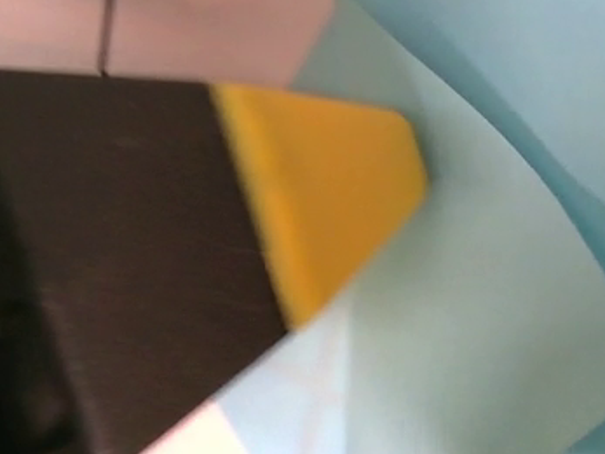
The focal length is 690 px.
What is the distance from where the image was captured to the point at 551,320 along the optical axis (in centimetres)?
11.2

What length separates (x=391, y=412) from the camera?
133 millimetres

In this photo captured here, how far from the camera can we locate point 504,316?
117 millimetres

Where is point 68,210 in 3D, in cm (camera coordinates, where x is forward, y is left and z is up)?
(9.0, 3.1, 0.2)

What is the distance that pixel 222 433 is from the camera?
0.166m

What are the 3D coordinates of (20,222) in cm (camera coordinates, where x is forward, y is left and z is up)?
(8.9, 3.7, 0.1)

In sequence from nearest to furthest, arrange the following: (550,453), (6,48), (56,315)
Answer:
(56,315) < (550,453) < (6,48)

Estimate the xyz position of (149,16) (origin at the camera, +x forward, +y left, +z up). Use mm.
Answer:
(183, 40, 55)

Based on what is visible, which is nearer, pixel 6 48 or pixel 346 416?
pixel 346 416

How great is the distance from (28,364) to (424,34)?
0.288 ft

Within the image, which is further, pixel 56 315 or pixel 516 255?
pixel 516 255

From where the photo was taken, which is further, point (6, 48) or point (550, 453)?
point (6, 48)

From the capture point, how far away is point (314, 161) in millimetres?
99

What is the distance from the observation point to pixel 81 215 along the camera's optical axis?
0.090 meters

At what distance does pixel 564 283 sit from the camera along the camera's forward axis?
111 mm

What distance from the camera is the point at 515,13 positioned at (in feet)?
0.382

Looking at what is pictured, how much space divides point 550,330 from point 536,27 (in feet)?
0.159

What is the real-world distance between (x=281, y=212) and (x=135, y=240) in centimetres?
2.0

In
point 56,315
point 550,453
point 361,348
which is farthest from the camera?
point 361,348

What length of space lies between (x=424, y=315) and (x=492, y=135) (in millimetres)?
34

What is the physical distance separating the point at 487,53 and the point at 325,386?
0.072 metres

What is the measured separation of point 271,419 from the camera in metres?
0.155
